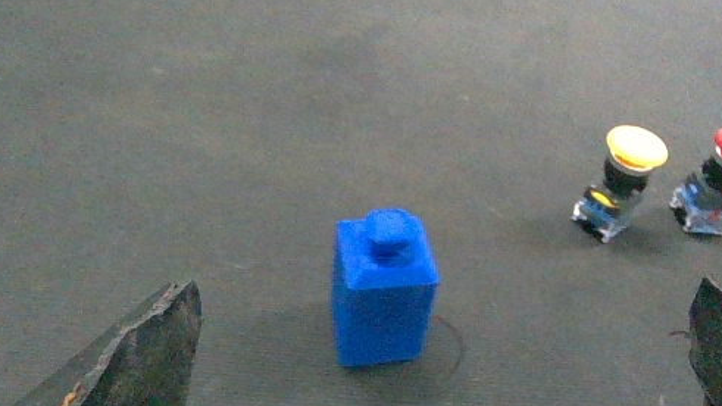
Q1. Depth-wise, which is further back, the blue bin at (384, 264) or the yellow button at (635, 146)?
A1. the yellow button

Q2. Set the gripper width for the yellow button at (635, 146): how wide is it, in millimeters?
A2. 40 millimeters

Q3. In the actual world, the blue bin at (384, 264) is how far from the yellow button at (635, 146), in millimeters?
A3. 200 millimeters

